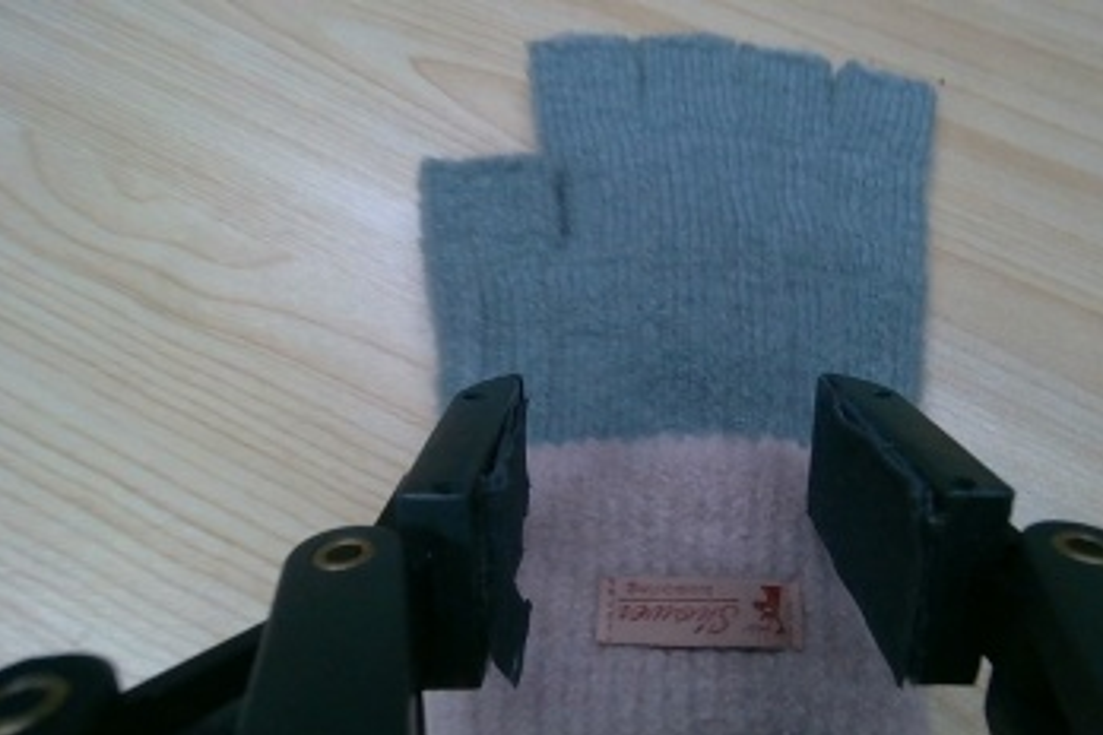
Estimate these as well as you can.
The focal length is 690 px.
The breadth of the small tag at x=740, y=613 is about 0.010m.
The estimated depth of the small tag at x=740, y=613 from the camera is 0.107m.
